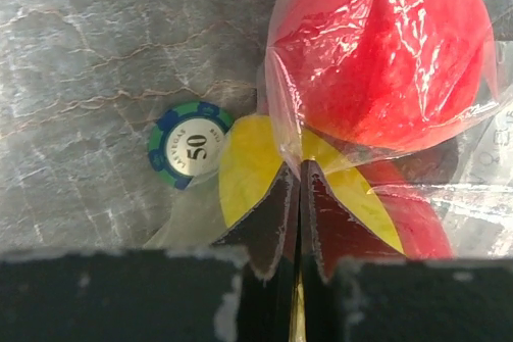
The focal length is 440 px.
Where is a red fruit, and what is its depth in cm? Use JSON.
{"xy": [376, 58], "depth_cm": 13.2}
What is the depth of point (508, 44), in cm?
26.9
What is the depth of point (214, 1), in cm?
18.6
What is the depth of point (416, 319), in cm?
3.1
